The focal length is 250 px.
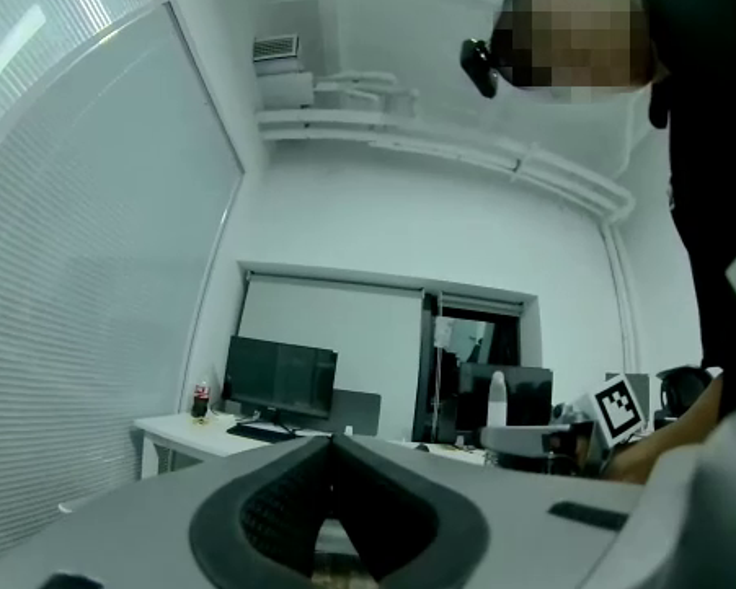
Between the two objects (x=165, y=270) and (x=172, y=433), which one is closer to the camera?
(x=172, y=433)

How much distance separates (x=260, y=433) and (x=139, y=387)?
56.9cm

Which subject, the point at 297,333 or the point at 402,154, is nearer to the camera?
the point at 297,333

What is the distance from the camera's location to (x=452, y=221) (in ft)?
5.885

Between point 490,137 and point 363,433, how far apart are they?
210.2 centimetres

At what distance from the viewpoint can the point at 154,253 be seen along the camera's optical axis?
79.9cm

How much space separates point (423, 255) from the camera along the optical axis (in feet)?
5.447

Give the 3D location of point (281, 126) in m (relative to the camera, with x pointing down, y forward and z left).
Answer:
(-1.304, 1.635, 0.611)

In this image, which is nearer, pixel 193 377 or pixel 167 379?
pixel 167 379

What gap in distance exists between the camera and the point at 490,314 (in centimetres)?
182.7

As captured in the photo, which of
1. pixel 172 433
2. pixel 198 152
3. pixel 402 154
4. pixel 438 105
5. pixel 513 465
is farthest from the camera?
pixel 402 154

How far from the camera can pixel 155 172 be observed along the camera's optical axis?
0.738 meters

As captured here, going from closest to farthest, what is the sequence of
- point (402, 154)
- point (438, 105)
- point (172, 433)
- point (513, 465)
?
point (513, 465) → point (172, 433) → point (438, 105) → point (402, 154)

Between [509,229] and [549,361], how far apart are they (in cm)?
101.6

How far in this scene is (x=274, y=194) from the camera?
174.5 centimetres

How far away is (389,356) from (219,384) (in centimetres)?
112.2

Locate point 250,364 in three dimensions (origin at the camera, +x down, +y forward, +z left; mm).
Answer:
(368, 1166, 618)

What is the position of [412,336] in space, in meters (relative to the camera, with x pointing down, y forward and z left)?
(0.275, 1.607, -0.293)

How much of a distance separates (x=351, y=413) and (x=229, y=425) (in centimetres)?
63.4

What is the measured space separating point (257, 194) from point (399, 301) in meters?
1.318

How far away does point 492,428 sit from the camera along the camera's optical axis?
0.228 metres

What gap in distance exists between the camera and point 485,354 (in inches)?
69.26

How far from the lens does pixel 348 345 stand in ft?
5.082
